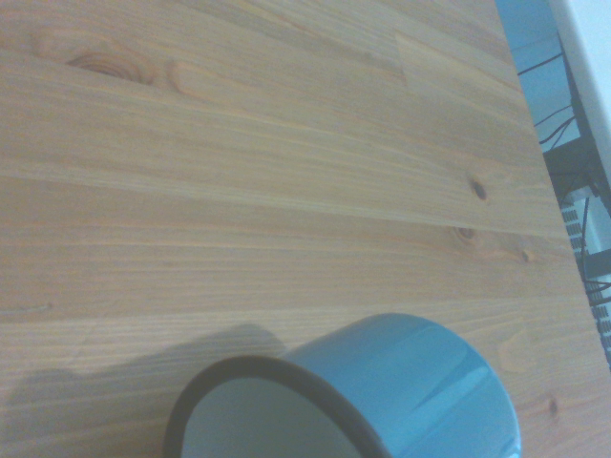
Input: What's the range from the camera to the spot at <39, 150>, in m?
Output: 0.189 m.
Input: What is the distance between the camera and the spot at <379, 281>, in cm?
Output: 28.6 cm.
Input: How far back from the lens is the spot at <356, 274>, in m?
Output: 0.276 m.
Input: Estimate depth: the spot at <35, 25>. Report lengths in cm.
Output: 20.2 cm.
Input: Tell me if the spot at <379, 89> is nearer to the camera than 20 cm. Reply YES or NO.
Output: NO.
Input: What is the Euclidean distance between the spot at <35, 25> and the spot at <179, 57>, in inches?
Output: 2.3 in.
